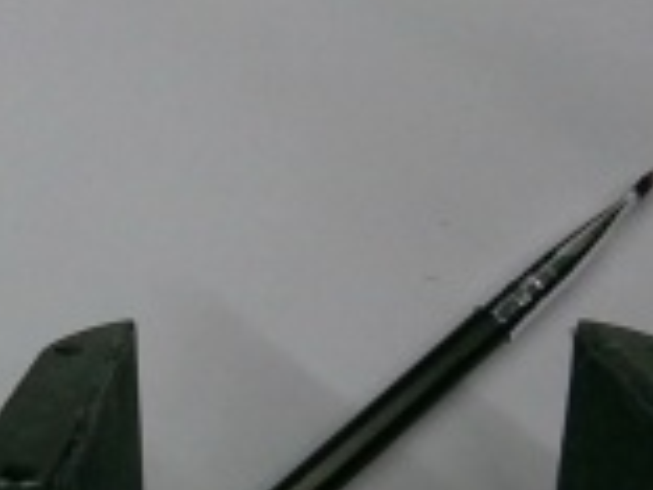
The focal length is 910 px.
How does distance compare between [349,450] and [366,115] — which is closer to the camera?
[349,450]

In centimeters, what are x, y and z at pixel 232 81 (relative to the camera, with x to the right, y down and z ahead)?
(-1.5, -2.5, 14.5)

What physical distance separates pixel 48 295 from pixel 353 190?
0.047 metres

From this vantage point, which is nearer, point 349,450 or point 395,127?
point 349,450

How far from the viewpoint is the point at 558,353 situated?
12.4 centimetres

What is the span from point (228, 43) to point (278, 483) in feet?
0.239

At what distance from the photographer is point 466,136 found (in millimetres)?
142

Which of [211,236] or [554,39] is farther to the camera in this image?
[554,39]

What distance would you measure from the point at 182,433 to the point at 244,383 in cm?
1.1

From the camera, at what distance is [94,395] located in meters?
0.077

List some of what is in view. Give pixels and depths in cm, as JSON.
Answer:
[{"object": "slim black brush", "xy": [374, 433], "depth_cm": 11.5}]

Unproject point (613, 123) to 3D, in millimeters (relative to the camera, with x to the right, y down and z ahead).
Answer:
(44, -18, 144)

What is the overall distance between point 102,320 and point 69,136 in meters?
0.032

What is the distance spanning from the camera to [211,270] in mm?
128

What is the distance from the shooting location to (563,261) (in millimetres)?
130

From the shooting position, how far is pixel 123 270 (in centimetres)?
12.8

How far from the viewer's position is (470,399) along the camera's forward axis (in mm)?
120

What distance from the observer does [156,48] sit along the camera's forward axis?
148 mm
